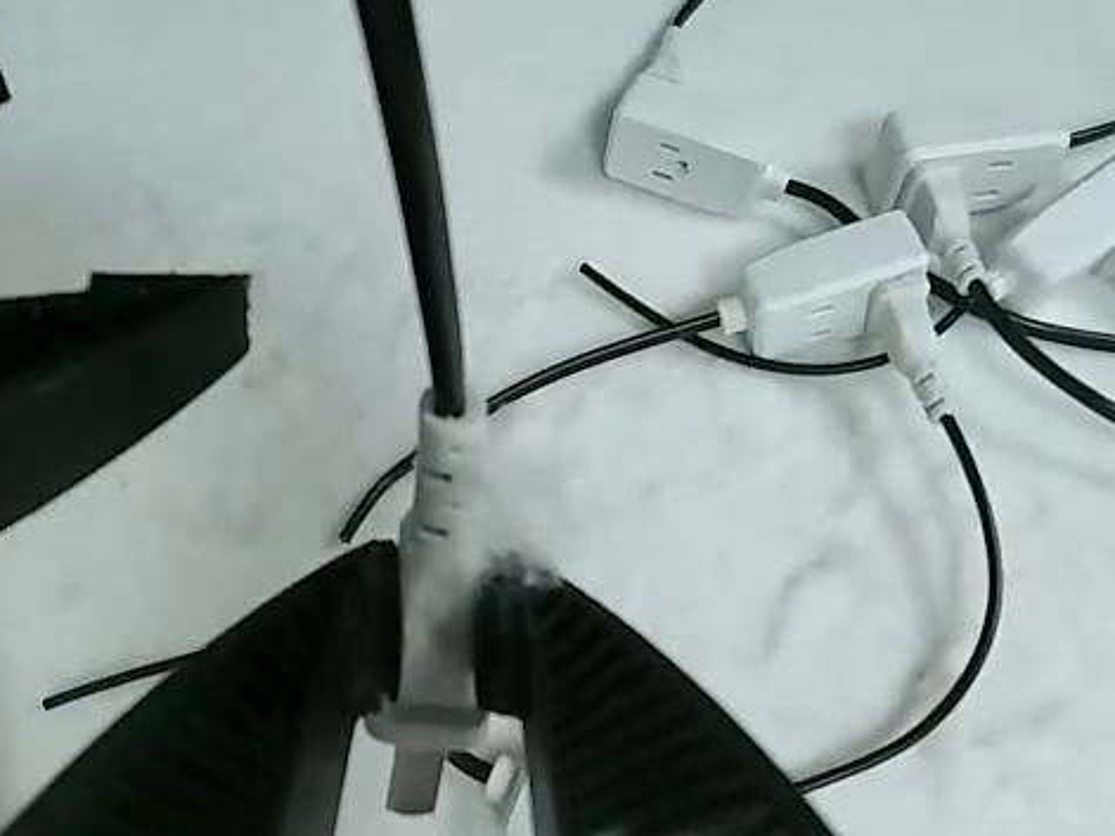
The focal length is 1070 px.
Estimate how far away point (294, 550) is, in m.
0.298
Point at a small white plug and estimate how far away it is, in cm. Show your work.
Position in the image: (668, 150)
Edges: (630, 86), (725, 213)
Span in the image = √((725 − 630)² + (213 − 86)²) = 159 px
Actual span ≈ 4.8 cm
Depth = focal length × actual span ÷ span in the image = 1070 × 4.8 ÷ 159 = 32.3 cm
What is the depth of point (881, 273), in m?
0.280
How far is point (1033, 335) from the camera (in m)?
0.301
